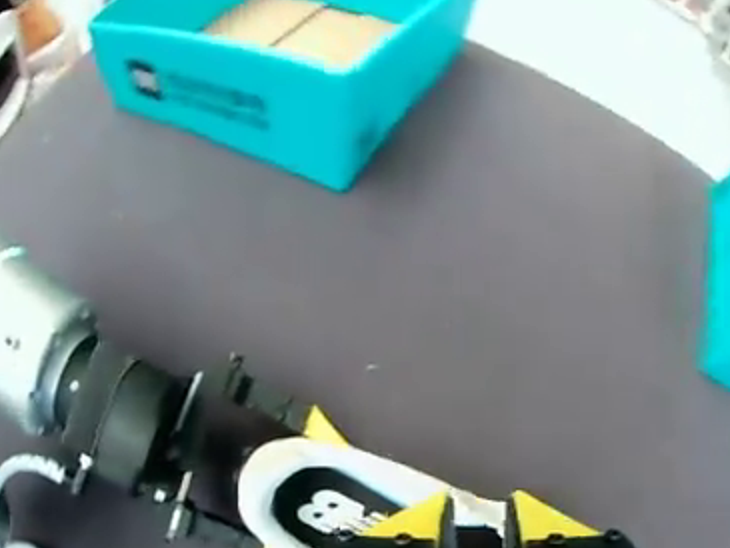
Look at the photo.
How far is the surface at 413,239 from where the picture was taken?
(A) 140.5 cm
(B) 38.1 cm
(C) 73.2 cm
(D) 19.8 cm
B

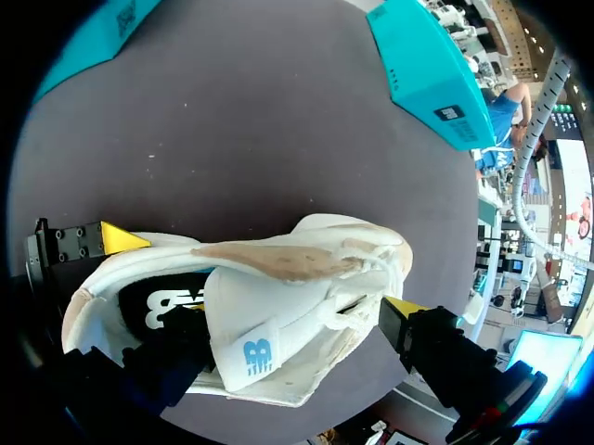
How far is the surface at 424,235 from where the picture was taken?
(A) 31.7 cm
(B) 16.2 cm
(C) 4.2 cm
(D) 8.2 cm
A

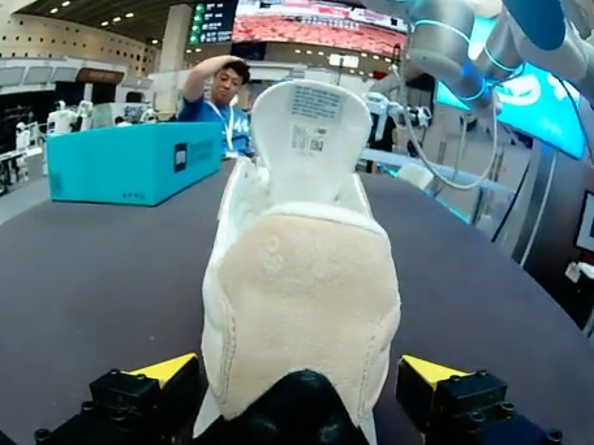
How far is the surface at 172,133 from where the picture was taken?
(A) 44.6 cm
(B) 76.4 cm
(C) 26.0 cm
A

